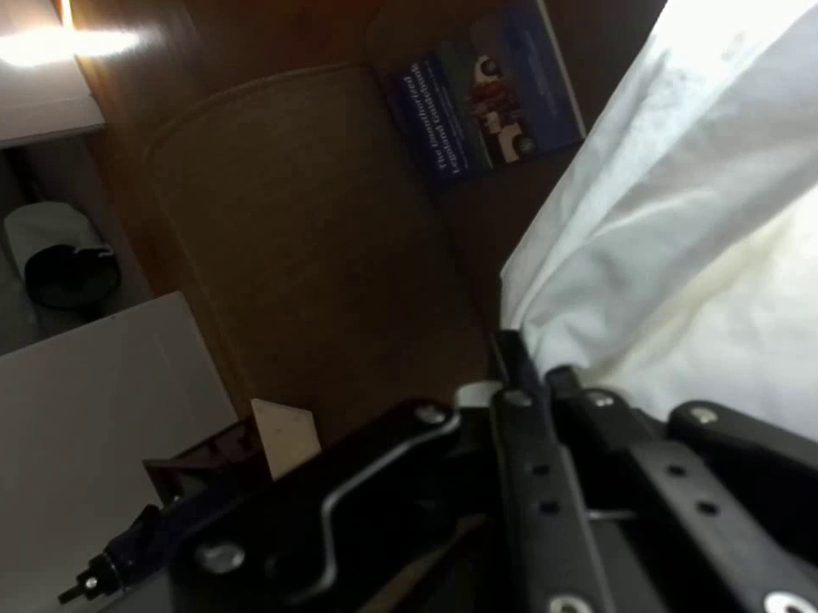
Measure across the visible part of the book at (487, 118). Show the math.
True size ≈ 15.1 cm
Edges: (461, 37), (503, 164)
Apparent size = √((503 - 461)² + (164 - 37)²) = 134 px
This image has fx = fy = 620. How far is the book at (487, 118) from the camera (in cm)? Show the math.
Depth = focal length × true size / apparent size = 620 × 15.1 / 134 = 69.9 cm
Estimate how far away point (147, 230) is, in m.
2.787
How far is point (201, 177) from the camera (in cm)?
78.2
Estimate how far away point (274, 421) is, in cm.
83.8
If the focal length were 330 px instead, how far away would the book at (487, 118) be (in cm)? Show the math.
Depth = focal length × true size / apparent size = 330 × 15.1 / 134 = 37.2 cm
